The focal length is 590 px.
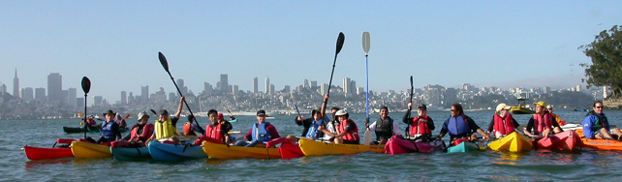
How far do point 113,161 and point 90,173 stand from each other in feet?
6.01

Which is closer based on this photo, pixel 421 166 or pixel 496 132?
pixel 421 166

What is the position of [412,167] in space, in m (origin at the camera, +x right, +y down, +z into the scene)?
(2.13, 1.62, 12.49)

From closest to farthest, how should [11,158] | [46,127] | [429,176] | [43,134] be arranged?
[429,176], [11,158], [43,134], [46,127]

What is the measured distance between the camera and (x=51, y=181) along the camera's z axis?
39.7 ft

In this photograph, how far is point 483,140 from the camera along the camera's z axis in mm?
15023

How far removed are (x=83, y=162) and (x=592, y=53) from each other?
231ft

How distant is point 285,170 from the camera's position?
12.5m

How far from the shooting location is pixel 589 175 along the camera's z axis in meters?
11.0

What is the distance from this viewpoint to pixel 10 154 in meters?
19.2

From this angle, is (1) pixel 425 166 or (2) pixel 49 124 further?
(2) pixel 49 124

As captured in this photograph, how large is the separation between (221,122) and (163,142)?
1547 mm

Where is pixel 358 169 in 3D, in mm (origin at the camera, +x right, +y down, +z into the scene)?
(999, 1645, 12375)

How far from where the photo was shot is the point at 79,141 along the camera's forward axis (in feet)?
49.5

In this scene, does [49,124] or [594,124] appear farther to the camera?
[49,124]

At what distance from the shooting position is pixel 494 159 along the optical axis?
13453mm

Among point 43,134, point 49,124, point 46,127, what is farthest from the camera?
point 49,124

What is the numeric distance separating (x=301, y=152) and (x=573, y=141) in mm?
6532

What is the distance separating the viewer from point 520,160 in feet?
43.2

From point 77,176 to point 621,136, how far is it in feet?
42.4

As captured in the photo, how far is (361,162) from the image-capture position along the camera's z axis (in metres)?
13.3

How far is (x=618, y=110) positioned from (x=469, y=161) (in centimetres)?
6759

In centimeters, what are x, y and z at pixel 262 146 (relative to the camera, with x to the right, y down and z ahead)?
(-118, 135, 1435)
